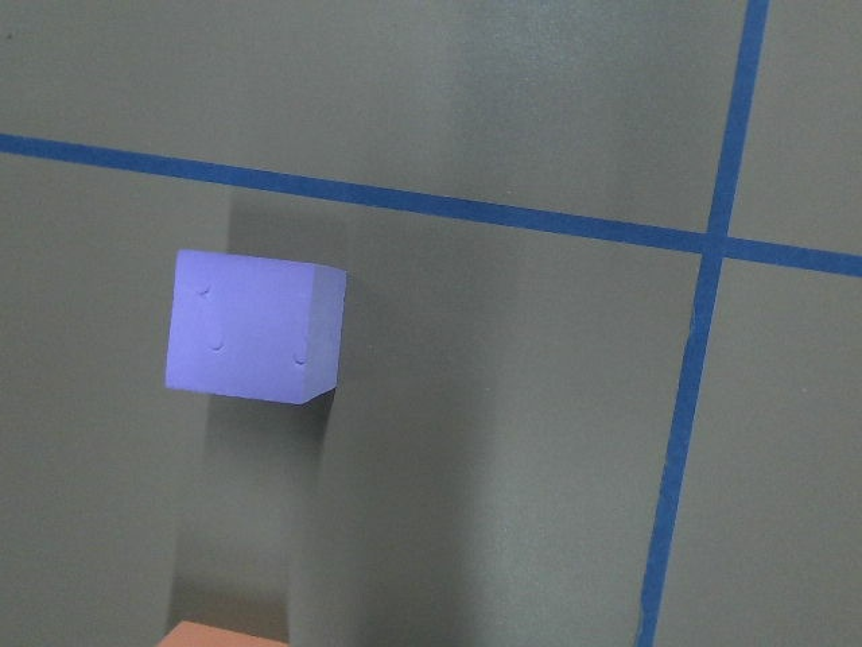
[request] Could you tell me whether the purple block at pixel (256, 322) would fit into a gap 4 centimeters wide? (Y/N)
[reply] N
